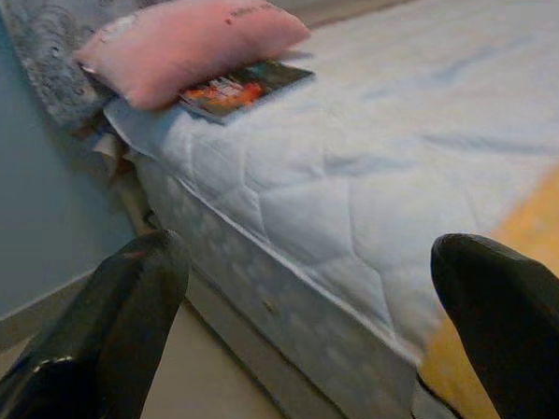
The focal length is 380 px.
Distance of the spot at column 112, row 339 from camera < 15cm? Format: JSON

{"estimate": true}

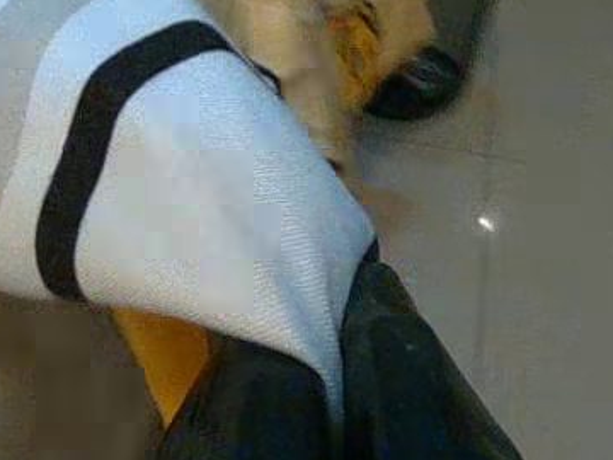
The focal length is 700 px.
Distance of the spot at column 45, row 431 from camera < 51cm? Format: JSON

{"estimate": true}

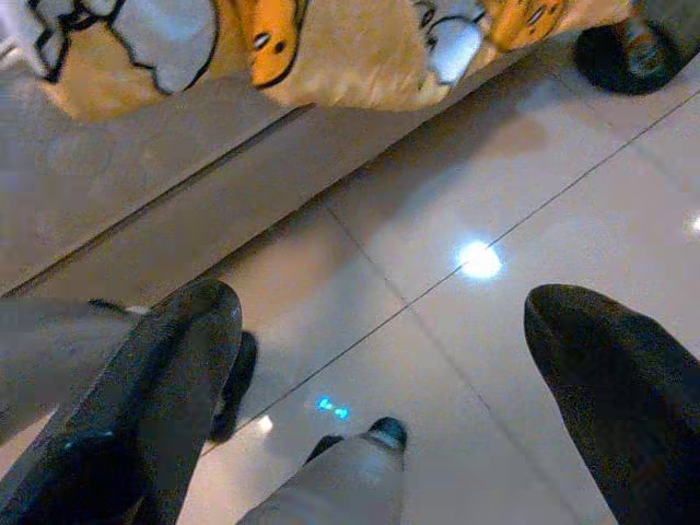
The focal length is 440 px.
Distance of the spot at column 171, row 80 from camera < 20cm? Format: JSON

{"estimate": false}

